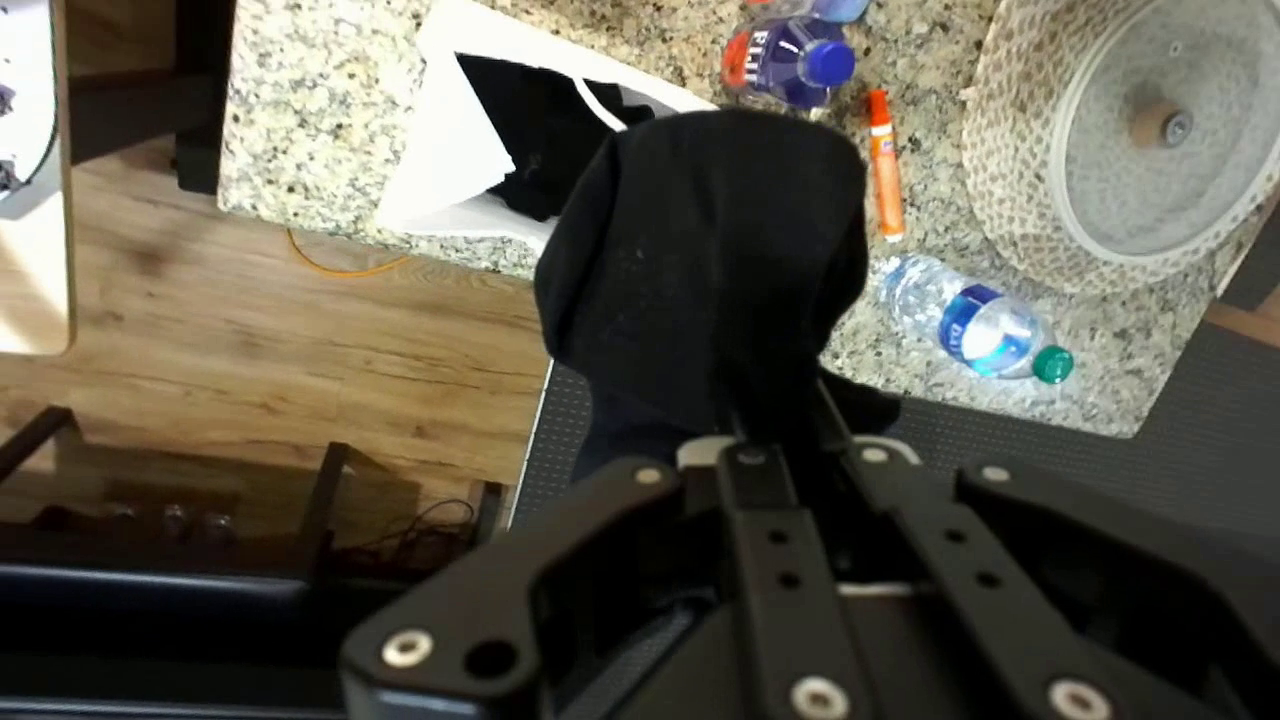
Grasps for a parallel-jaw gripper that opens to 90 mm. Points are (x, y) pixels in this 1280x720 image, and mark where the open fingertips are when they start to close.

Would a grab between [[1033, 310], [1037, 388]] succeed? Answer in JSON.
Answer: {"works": true}

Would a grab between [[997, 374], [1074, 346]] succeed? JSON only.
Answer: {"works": true}

